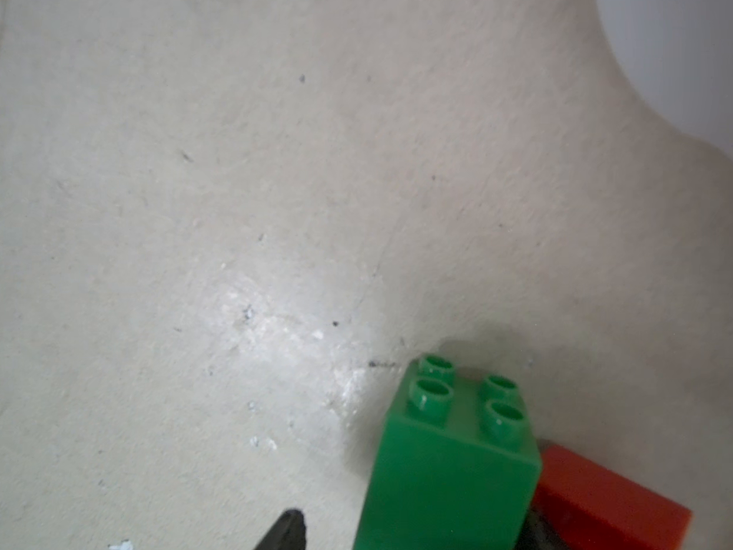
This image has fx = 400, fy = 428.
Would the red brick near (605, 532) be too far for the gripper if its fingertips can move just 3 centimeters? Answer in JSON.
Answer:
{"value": true}
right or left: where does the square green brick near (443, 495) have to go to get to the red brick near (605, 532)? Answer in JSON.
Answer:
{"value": "right"}
